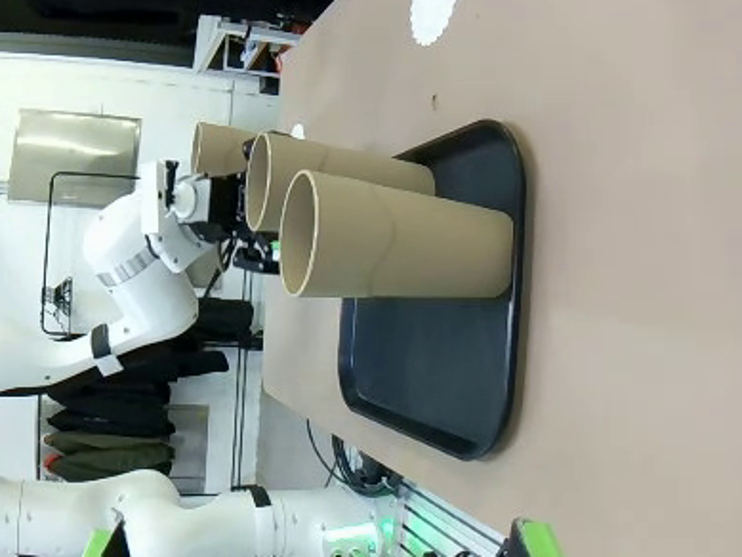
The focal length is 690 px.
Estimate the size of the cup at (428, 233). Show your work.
Physical size ≈ 16.8 cm
Edges: (281, 233), (512, 233)
Size in pixels = 512 - 281 = 231 px
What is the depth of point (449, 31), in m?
0.582
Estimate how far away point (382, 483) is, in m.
0.974
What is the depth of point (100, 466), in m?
3.823
